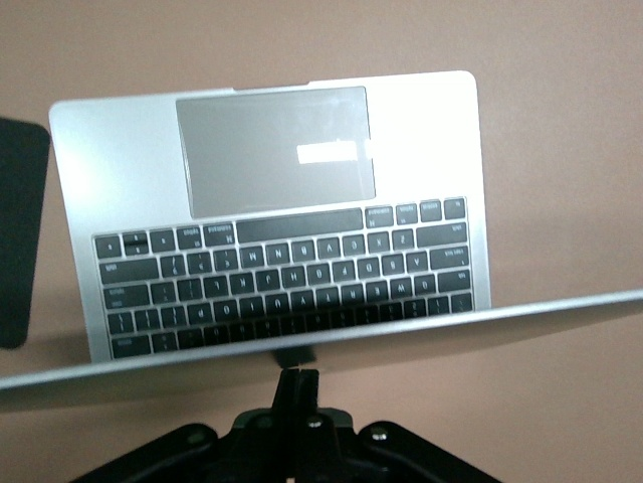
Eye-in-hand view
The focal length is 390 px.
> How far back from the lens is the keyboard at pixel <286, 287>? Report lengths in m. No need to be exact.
about 0.29 m
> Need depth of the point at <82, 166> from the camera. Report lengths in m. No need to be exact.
about 0.27 m
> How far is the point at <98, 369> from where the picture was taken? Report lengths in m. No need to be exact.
about 0.14 m
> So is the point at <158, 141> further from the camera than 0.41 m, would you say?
nope
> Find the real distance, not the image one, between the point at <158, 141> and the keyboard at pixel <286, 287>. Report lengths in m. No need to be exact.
about 0.14 m
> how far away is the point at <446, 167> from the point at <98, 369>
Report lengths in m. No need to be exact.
about 0.26 m
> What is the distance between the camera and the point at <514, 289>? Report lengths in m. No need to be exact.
about 0.31 m
